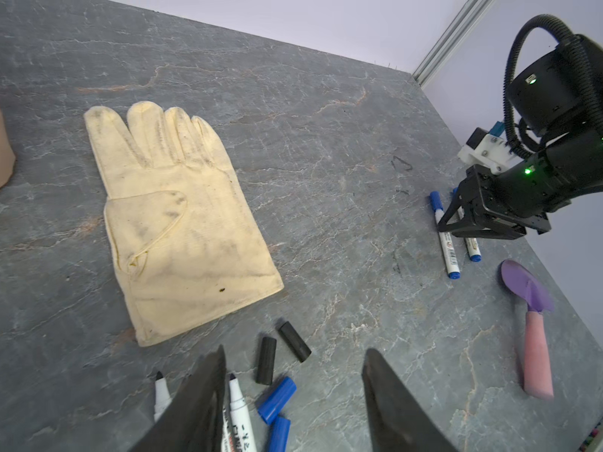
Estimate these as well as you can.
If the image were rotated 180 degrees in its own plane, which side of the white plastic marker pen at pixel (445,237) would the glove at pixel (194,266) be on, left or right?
Right
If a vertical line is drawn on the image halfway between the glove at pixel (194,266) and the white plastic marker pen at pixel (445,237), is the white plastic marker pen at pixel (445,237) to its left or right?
Right
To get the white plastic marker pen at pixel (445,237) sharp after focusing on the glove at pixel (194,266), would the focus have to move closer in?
No
